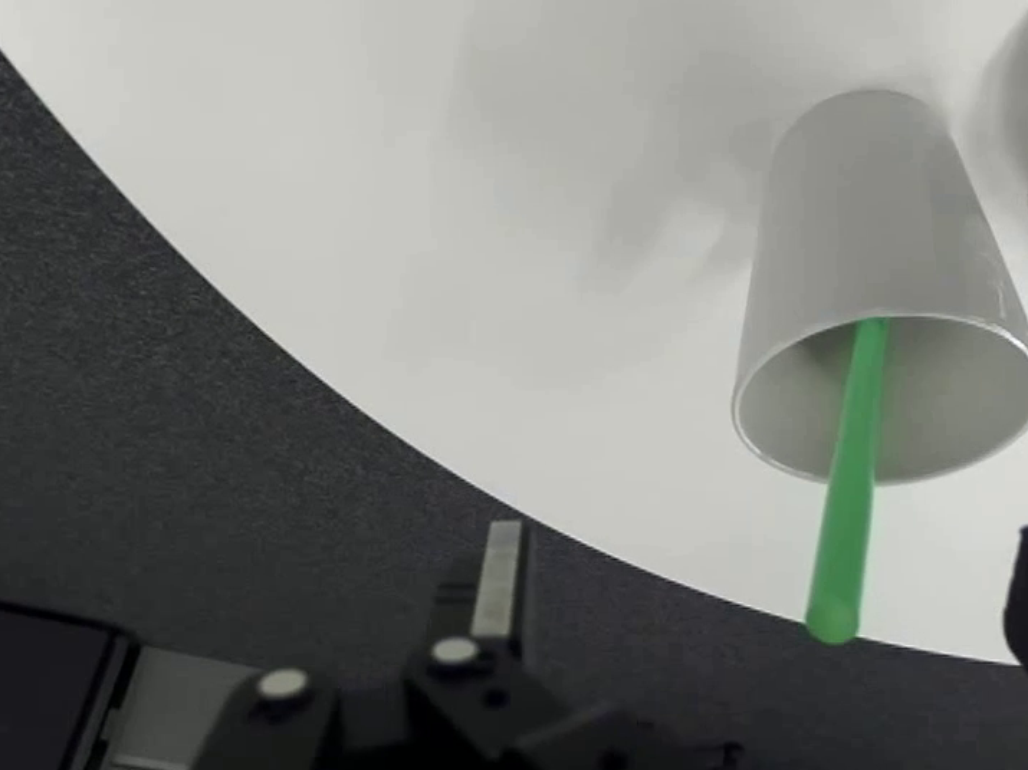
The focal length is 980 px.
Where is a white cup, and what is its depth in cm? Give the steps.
Position in the image: (874, 236)
Endpoints: (741, 344), (995, 243)
Apparent span = sqrt((995 - 741)**2 + (344 - 243)**2) = 273 px
Actual span ~ 7.6 cm
Depth = focal length * actual span / apparent span = 980 * 7.6 / 273 = 27.3 cm
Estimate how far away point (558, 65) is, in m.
0.324
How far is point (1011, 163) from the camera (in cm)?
34.0
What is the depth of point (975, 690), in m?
2.711
